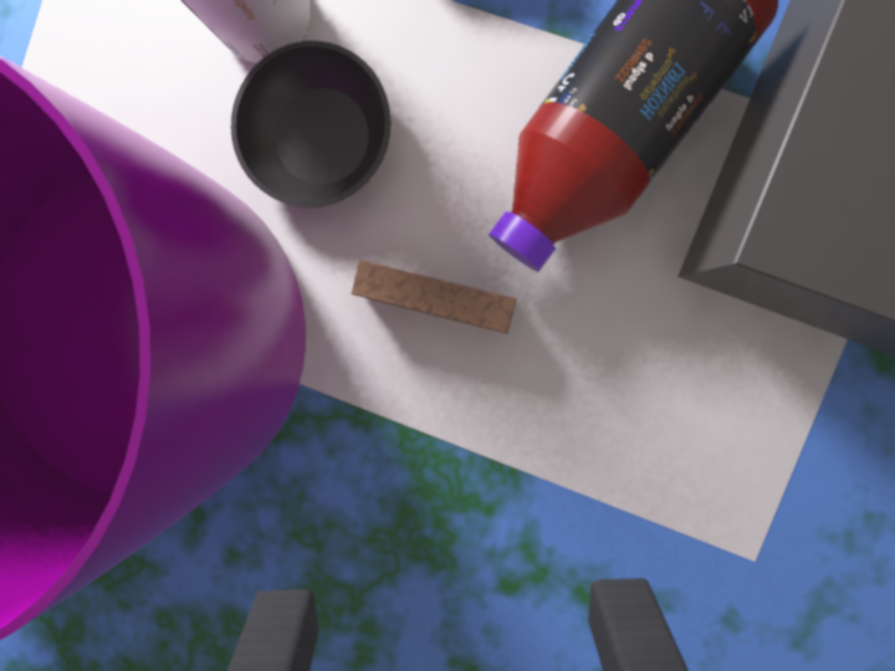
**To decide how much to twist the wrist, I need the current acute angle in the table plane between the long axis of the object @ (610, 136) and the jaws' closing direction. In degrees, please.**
Approximately 51 deg

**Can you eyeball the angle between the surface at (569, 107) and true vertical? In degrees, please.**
Approximately 58 deg

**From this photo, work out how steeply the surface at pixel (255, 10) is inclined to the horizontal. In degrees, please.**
Approximately 90 deg

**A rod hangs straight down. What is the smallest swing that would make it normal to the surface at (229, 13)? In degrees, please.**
Approximately 90 deg

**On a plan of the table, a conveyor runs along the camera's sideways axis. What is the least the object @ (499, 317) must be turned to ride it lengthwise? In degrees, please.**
Approximately 14 deg

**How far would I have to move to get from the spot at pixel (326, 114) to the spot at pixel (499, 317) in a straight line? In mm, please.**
Approximately 145 mm

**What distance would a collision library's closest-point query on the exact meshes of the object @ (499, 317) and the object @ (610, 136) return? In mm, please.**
Approximately 16 mm

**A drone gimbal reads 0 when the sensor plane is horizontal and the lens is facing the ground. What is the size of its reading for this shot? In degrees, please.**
Approximately 6 deg

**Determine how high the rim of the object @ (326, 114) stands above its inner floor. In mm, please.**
Approximately 19 mm

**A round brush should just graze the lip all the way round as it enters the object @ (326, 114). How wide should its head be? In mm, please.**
Approximately 77 mm

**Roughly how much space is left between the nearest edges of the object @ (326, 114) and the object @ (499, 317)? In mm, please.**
Approximately 32 mm

